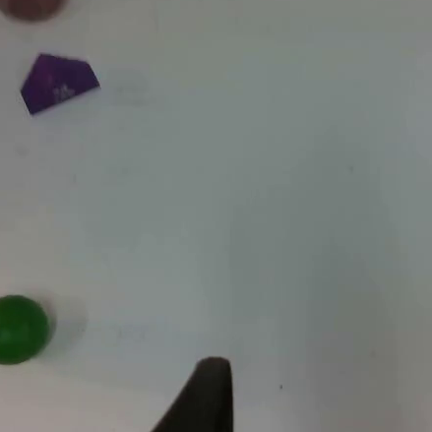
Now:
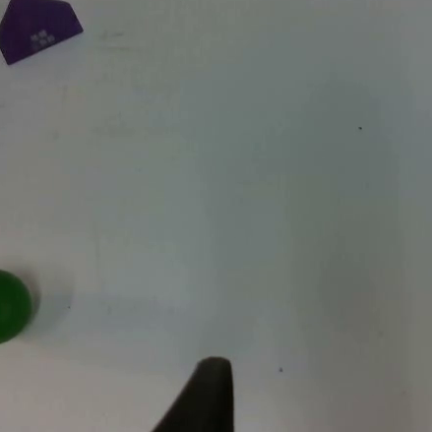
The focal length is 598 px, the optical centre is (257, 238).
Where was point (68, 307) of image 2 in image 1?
[81, 331]
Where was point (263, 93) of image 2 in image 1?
[260, 139]
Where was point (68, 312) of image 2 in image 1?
[80, 336]
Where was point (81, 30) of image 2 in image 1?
[97, 85]
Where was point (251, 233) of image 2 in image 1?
[250, 263]
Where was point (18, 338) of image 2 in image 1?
[34, 359]
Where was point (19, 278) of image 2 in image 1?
[37, 303]
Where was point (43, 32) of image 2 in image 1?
[64, 87]
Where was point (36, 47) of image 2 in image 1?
[57, 99]
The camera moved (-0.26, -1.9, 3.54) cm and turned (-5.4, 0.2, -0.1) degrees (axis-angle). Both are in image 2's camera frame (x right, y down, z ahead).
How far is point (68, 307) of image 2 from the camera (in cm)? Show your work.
Same point in image 1: (81, 331)
Lens distortion: small
With the camera's turn undone = (81, 331) rotated by (5.4, -0.2, 0.1) degrees = (80, 274)
Shift in y = 274 − 307 = -33 px
Pixels from centre = 274 − 238 = 36 px
Depth = (focal length × move down − pixels from centre × move ahead) / shift = (598 × (-1.9) − 36 × 3.54) / (-33) = (-1136.2 − 127.44) / (-33) = -1263.64 / (-33) = 38.3 cm
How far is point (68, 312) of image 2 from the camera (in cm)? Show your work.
Same point in image 1: (80, 336)
Lens distortion: small
With the camera's turn undone = (80, 336) rotated by (5.4, -0.2, 0.1) degrees = (80, 279)
Shift in y = 279 − 312 = -33 px
Pixels from centre = 279 − 238 = 41 px
Depth = (focal length × move down − pixels from centre × move ahead) / shift = (598 × (-1.9) − 41 × 3.54) / (-33) = (-1136.2 − 145.14) / (-33) = -1281.34 / (-33) = 38.8 cm
